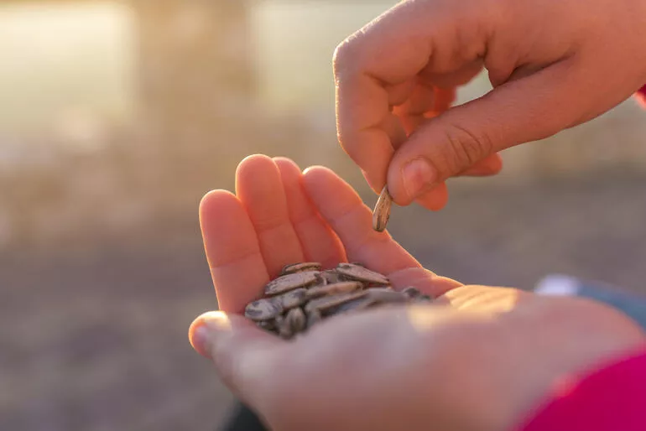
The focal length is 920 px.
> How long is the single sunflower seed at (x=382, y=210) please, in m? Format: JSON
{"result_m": 0.014}
